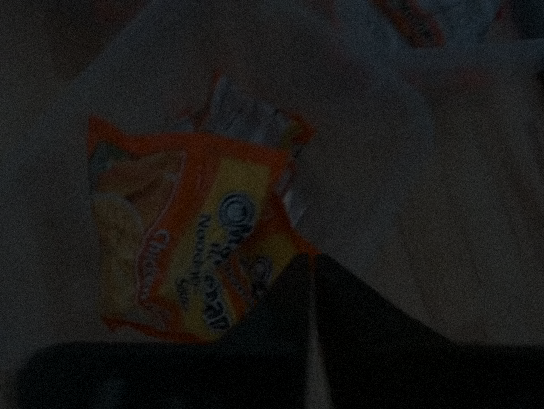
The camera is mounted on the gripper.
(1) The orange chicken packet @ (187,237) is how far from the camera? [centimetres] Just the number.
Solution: 21.7
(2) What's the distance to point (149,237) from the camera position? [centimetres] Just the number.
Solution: 21.5
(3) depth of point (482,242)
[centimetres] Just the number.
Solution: 38.8
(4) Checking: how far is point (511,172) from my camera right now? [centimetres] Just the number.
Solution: 41.8
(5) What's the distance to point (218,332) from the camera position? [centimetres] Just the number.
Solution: 21.6
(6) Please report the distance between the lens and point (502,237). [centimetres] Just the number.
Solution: 39.5
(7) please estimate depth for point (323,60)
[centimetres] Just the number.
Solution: 25.1
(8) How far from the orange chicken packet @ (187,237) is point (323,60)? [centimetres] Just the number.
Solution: 14.8
